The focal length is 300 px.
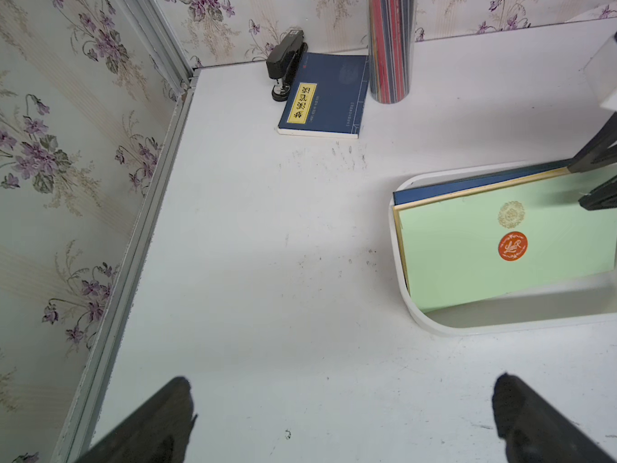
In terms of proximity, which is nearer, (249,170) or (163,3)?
(249,170)

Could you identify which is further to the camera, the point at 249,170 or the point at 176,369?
the point at 249,170

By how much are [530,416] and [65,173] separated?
51.8 cm

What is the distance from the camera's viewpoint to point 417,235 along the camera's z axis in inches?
11.31

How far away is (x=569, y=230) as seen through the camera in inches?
10.59

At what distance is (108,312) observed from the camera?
1.504 ft

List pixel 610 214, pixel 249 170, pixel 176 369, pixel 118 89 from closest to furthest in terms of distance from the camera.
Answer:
pixel 610 214, pixel 176 369, pixel 249 170, pixel 118 89

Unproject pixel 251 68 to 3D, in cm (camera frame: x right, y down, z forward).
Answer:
(-10.4, -28.9, 58.4)

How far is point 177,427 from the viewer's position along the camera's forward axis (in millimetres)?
95

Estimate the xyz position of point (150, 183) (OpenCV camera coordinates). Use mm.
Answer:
(-265, -78, 562)

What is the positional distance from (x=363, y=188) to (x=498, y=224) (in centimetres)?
17.9

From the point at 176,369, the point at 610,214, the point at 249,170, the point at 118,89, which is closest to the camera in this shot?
the point at 610,214

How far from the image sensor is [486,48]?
0.49m

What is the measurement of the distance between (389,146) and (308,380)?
30.7cm

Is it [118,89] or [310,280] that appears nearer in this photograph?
[310,280]

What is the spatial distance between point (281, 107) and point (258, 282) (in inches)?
11.32

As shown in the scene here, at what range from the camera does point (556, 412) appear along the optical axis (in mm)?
70

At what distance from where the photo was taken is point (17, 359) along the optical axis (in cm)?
36.7

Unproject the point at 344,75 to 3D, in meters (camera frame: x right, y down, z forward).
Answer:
(0.064, -0.253, 0.513)

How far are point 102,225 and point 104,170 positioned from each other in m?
0.07

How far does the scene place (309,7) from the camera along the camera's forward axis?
53.3 centimetres

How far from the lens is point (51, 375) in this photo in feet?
1.29

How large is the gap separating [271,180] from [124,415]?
0.30m
